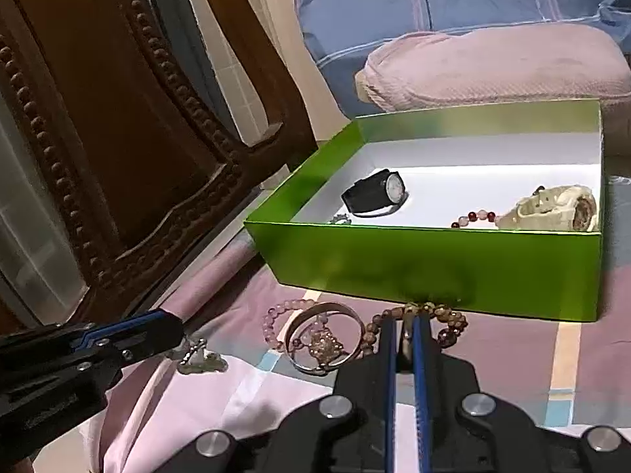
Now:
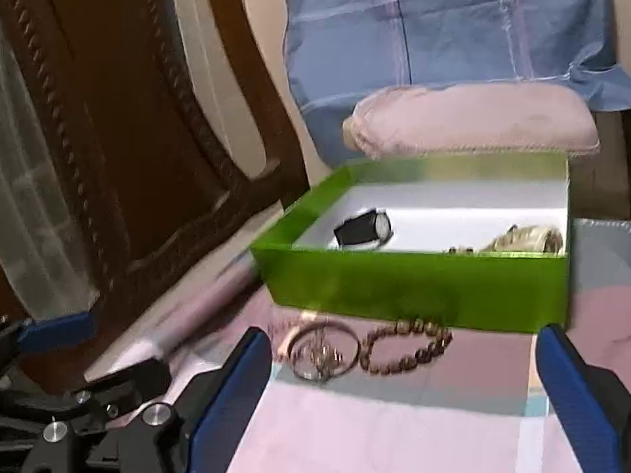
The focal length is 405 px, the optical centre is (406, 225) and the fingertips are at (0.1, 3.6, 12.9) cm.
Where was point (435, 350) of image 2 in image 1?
[447, 338]
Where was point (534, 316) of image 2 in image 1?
[561, 299]
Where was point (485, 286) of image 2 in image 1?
[506, 265]
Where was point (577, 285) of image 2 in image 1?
[612, 258]
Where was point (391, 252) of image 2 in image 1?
[399, 227]
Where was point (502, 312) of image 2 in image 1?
[525, 294]
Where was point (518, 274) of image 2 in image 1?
[544, 251]
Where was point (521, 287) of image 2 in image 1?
[548, 266]
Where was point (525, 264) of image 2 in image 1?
[551, 241]
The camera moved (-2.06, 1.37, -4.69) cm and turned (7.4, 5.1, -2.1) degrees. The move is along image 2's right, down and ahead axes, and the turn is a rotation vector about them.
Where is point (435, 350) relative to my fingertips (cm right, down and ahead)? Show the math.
Match in image 1: (447, 338)
Lens distortion: small
Without the rotation = (447, 338) rotated by (-7.4, -5.1, 2.1) degrees = (407, 397)
Parallax in y = 397 - 350 = 47 px
Pixels from centre = 397 - 225 = 172 px
Depth = (focal length × move down - pixels from centre × move ahead) / parallax = (405 × 1.37 - 172 × (-4.69)) / 47 = (554.85 - (-806.68)) / 47 = 1361.53 / 47 = 29.0 cm
Right of the camera ≈ 2.2 cm
Down from the camera ≈ 9.2 cm
From the fingertips = (right, down, depth) - fingertips = (2.2, 9.2, 29.0) - (0.1, 3.6, 12.9) = (2.1, 5.6, 16.1) cm
Is that point where the fingertips would close? no
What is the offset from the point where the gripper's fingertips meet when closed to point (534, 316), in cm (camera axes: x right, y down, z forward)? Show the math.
Match in image 1: (561, 299)
Lens distortion: small
Without the rotation = (561, 299) rotated by (-7.4, -5.1, 2.1) degrees = (522, 357)
Parallax in y = 357 - 316 = 41 px
Pixels from centre = 357 - 225 = 132 px
Depth = (focal length × move down - pixels from centre × move ahead) / parallax = (405 × 1.37 - 132 × (-4.69)) / 41 = (554.85 - (-619.08)) / 41 = 1173.93 / 41 = 28.6 cm
Right of the camera ≈ 9.5 cm
Down from the camera ≈ 6.8 cm
From the fingertips = (right, down, depth) - fingertips = (9.5, 6.8, 28.6) - (0.1, 3.6, 12.9) = (9.4, 3.2, 15.7) cm
Is that point where the fingertips would close? no
